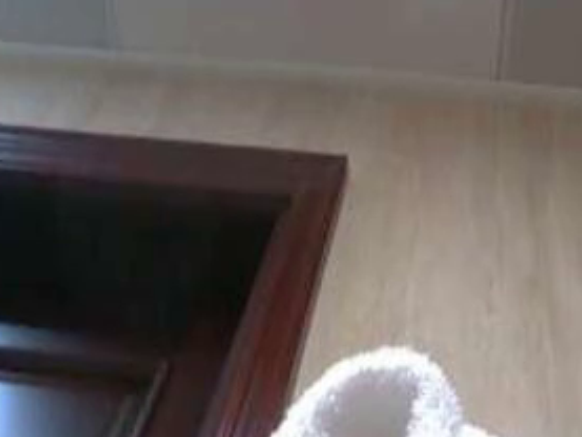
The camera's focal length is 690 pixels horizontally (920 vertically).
Camera-to-pixel <414, 240> range (inches)? A rough figure will do. Reply in plain English. Seen from the camera, pixel <414, 240> lies at a depth of 32 inches.
Does the camera see pixel <528, 345> at a greater distance than pixel <259, 106>? no
need distance pixel <259, 106> to pixel <278, 351>
(in inches) A rough figure will do. Reply in plain English. Going straight from pixel <259, 106> to pixel <278, 351> covers 17 inches.
Is pixel <532, 106> out past 30 inches from the camera? yes
Depth estimate for pixel <278, 351>, please. (in inches) A rough figure will do. Reply in plain English. The camera sees pixel <278, 351> at a depth of 27 inches.
